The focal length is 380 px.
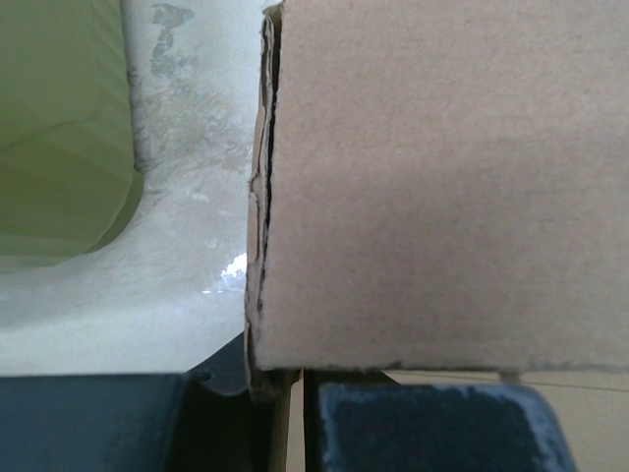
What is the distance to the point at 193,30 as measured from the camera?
0.275 metres

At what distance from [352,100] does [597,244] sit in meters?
0.049

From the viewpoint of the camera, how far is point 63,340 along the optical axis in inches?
10.20

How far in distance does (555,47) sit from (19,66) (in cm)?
18.6

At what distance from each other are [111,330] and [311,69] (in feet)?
0.814

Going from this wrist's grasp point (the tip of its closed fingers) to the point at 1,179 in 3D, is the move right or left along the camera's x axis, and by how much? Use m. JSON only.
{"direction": "left", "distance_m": 0.118}

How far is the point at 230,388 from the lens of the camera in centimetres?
6.3

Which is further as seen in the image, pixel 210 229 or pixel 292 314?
pixel 210 229

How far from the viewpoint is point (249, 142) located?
261 millimetres

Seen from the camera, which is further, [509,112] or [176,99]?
[176,99]

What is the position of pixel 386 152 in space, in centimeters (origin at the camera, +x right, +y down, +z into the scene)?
(1.2, -1.6, 7.0)

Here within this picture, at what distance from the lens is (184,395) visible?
3.8 centimetres

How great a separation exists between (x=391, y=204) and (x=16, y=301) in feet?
1.002

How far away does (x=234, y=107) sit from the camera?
26.5 cm

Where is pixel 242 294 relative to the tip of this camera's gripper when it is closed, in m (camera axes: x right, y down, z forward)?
(-0.043, 0.012, 0.101)

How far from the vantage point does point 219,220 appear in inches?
10.10

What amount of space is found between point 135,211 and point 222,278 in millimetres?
78

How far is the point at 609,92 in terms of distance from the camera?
0.068 meters

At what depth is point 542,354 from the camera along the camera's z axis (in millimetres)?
61

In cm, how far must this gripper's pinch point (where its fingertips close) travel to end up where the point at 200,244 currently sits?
13.1

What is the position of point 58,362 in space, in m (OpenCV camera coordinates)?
(-0.179, 0.084, 0.258)

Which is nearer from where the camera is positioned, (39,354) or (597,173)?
(597,173)

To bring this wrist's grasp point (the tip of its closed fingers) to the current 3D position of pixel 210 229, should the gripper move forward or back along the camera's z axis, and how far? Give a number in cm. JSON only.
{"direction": "forward", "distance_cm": 10.8}

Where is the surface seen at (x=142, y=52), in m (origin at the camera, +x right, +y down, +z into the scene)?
(-0.130, -0.136, 0.277)

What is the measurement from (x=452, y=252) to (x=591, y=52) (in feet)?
0.153
